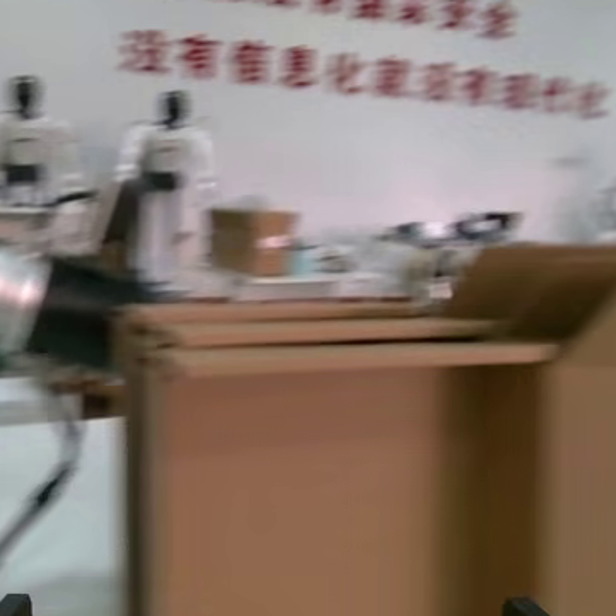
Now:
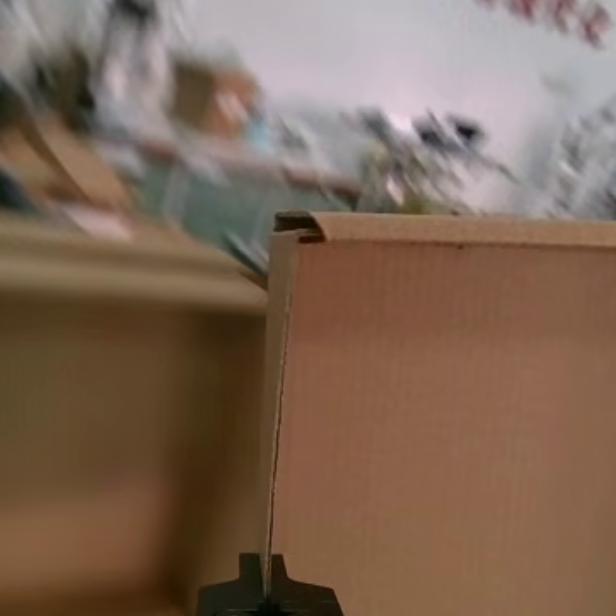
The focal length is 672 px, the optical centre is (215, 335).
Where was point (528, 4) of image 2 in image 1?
[518, 95]
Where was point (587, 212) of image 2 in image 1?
out of view
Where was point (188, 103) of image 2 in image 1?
[230, 251]
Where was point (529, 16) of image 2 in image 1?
[522, 105]
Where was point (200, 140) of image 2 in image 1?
[249, 282]
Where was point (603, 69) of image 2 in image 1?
[610, 138]
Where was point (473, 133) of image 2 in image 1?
[507, 219]
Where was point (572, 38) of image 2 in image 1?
[572, 116]
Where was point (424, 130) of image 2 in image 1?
[456, 225]
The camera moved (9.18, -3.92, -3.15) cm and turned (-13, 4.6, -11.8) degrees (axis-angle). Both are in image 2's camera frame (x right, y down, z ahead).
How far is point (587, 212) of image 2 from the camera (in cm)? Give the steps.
Match in image 1: out of view, so can't triangulate
Estimated depth ≈ 504.6 cm
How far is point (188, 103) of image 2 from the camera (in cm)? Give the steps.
Match in image 1: (230, 251)
Lens distortion: small
Without the rotation = (230, 251) rotated by (13, -4.6, 11.8) degrees = (210, 89)
Parallax in x = 210 − 188 = 22 px
Pixels from centre = 210 − 215 = -5 px
Depth = (focal length × move right − pixels from centre × move ahead) ÷ parallax = (672 × 9.18 − (-5) × (-3.15)) ÷ 22 = (6168.96 − 15.75) ÷ 22 = 6153.21 ÷ 22 = 279.7 cm
